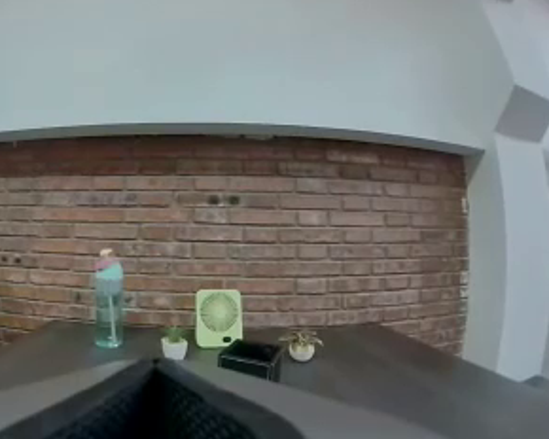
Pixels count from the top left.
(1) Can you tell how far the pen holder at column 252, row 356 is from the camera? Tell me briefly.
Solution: Maybe 45.3 cm.
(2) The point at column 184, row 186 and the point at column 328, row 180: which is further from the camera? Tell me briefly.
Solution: The point at column 328, row 180, it's more distant.
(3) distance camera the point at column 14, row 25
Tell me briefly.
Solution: The depth is 67.8 cm.
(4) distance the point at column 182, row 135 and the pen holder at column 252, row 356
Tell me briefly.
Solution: Roughly 79.5 cm in a straight line.
